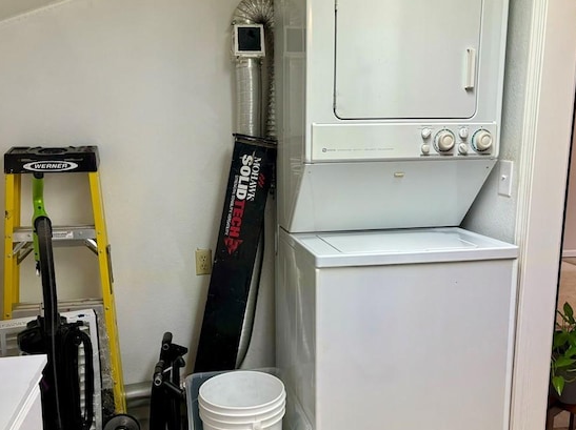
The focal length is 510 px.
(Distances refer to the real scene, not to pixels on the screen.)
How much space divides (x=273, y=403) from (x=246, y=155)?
97 cm

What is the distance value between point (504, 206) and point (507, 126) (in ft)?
0.93

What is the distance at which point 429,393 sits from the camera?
68.2 inches

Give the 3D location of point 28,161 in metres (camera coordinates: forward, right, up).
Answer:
(1.86, -0.95, 0.20)

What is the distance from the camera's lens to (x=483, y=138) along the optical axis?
5.81 feet

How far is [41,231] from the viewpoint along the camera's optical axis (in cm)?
169

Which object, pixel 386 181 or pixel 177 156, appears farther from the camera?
pixel 177 156

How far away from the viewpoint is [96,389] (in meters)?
1.91

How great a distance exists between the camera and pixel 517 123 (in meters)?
1.77

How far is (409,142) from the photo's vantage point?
5.68ft

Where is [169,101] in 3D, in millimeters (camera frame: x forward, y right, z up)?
(2175, -507, 484)

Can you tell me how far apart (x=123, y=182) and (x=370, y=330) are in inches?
47.8

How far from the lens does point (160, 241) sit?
2.25 meters

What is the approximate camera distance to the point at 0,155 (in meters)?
2.07

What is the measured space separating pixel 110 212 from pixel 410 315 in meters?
1.31

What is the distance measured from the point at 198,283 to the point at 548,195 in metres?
1.45

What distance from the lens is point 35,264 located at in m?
2.11

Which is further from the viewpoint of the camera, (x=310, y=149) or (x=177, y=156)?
(x=177, y=156)

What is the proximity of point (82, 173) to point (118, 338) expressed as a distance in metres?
0.73

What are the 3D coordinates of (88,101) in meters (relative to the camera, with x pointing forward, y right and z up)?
(2.11, -0.82, 0.47)

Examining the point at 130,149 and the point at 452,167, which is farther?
the point at 130,149
